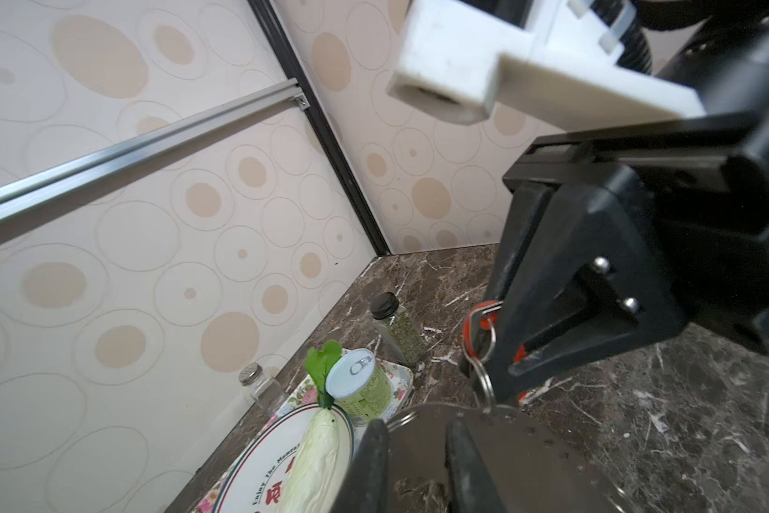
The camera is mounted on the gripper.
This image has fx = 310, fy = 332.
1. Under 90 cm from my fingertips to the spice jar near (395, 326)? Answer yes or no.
Yes
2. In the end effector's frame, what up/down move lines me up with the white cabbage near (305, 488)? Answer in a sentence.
It's 27.4 cm down.
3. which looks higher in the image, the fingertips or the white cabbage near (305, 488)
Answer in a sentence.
In the image, the fingertips appear higher than the white cabbage near (305, 488).
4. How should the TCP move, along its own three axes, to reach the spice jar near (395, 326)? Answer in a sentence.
Move 2.8 cm left, 20.0 cm down and 29.9 cm forward.
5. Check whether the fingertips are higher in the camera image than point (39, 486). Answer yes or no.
Yes.
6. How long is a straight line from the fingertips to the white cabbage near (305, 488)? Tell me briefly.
roughly 32.7 cm
